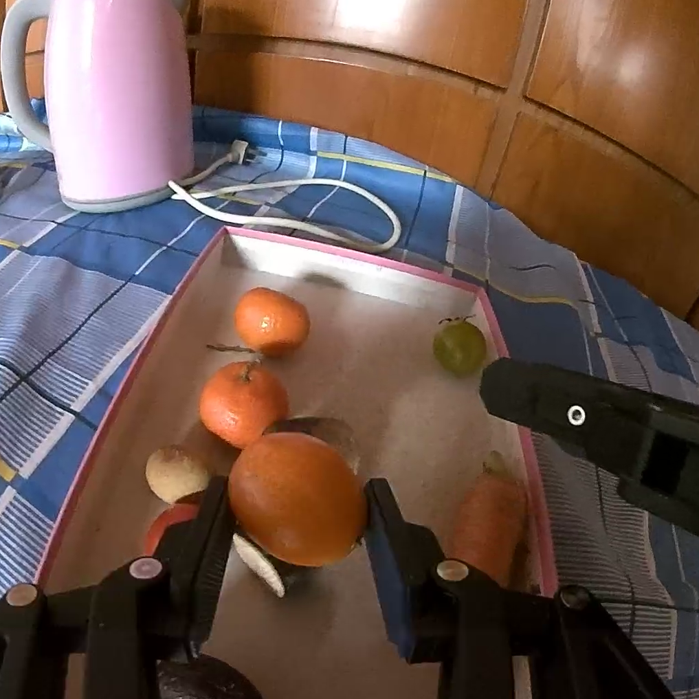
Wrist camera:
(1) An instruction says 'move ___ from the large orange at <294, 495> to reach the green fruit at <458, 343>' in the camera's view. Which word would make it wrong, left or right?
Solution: Left.
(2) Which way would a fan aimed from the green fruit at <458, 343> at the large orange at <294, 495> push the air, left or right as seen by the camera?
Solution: Left.
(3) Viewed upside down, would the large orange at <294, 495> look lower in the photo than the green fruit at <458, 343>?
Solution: No.
